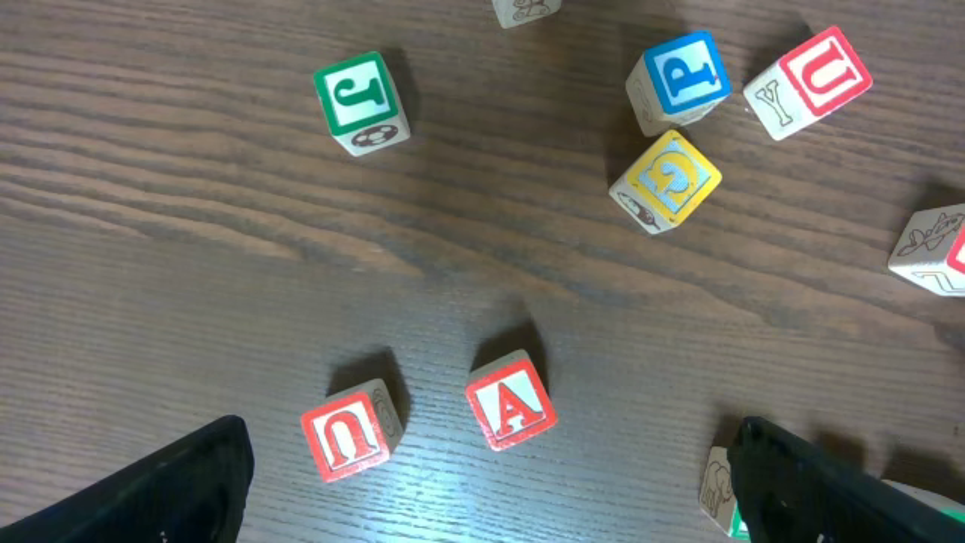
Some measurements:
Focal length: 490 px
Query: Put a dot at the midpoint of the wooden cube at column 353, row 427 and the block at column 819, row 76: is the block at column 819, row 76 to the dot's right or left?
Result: right
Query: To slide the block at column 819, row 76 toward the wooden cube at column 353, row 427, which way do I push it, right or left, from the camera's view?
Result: left
